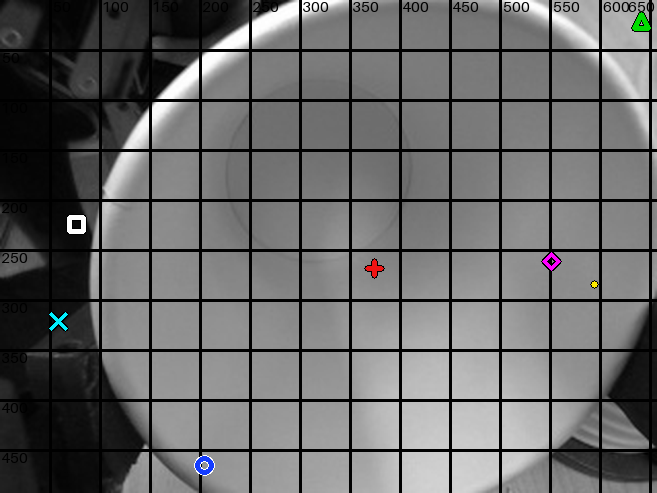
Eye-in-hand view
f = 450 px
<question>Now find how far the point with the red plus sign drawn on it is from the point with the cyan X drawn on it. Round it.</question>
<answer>9 inches</answer>
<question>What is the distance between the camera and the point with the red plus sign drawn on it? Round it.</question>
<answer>5 inches</answer>
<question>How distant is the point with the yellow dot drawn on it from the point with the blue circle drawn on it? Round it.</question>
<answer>3 inches</answer>
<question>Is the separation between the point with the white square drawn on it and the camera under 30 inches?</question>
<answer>yes</answer>
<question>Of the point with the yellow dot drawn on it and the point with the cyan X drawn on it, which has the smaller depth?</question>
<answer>the point with the yellow dot drawn on it</answer>
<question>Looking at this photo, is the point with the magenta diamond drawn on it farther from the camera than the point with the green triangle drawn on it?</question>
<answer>no</answer>
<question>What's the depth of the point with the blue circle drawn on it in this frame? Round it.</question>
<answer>3 inches</answer>
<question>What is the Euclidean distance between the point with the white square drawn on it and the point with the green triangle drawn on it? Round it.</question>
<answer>23 inches</answer>
